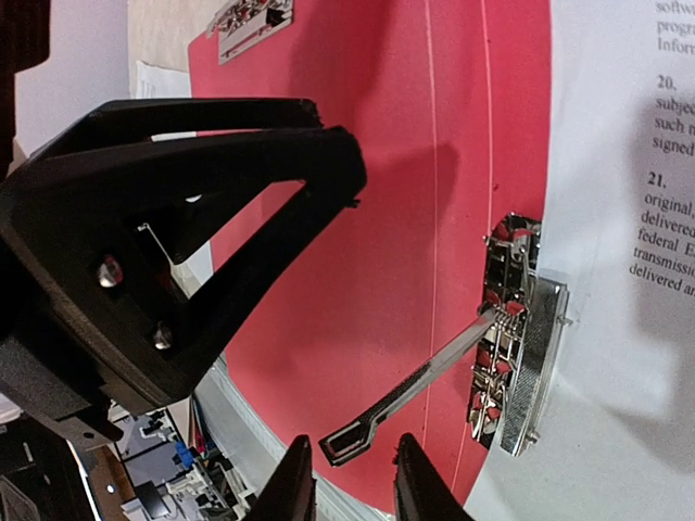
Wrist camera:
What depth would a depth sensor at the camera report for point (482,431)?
130 mm
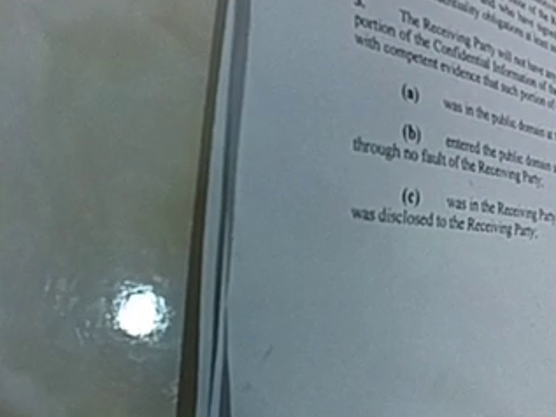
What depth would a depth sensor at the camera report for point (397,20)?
123 mm
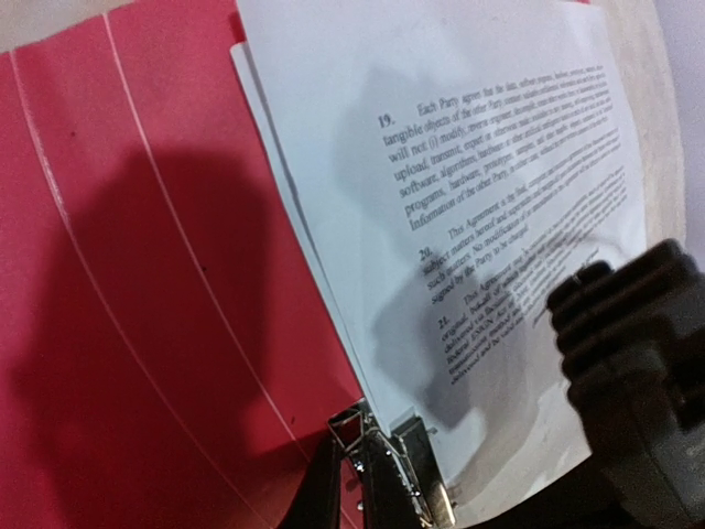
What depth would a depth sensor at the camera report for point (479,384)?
119 mm
